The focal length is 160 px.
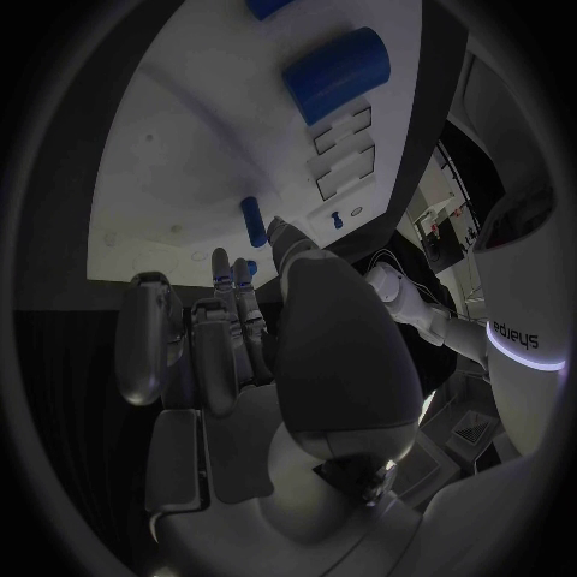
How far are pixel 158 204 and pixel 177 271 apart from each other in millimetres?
130

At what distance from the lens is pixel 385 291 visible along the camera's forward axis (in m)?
0.389

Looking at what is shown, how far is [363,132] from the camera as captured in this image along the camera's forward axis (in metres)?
0.107

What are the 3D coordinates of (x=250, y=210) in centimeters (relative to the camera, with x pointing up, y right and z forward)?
(5.5, -3.0, 13.6)

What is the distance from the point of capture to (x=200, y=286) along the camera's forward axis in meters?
0.286

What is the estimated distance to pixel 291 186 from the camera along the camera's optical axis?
16.4 centimetres

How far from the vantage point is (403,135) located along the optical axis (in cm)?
12.9

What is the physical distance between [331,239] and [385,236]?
0.331 meters

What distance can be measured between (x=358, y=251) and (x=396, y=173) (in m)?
0.377

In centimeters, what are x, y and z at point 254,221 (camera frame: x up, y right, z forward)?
(4.6, -2.6, 13.5)

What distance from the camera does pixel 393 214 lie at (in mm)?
354

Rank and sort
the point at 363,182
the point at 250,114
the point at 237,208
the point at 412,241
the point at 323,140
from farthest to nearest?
the point at 412,241 → the point at 363,182 → the point at 237,208 → the point at 323,140 → the point at 250,114

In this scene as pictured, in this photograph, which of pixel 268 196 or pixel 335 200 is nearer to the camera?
pixel 268 196

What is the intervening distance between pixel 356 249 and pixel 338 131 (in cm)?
46.8

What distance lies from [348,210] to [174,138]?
246mm

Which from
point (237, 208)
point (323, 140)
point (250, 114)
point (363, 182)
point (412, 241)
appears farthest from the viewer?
point (412, 241)

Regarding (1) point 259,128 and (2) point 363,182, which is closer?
(1) point 259,128

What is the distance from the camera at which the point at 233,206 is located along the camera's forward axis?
0.139m

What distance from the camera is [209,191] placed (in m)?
0.112

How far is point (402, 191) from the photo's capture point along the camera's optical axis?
25.8cm

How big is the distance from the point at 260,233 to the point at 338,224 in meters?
0.145

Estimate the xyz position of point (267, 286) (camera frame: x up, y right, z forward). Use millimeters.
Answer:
(3, -50, 478)

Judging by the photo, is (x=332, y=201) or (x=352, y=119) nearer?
(x=352, y=119)
